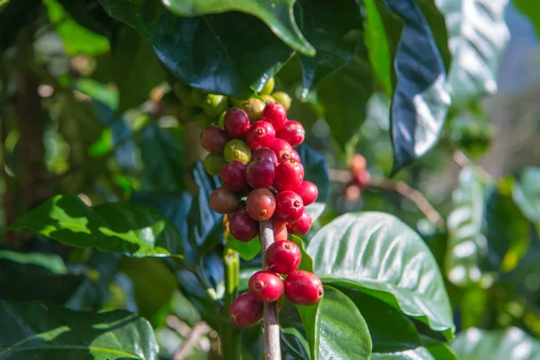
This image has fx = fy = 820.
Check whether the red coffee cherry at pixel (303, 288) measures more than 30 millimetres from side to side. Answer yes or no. no
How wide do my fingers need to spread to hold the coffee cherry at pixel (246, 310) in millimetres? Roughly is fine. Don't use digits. twelve millimetres
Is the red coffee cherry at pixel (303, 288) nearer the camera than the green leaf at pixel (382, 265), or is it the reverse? the red coffee cherry
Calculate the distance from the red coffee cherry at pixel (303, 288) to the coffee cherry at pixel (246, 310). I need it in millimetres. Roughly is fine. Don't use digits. twenty-three millimetres
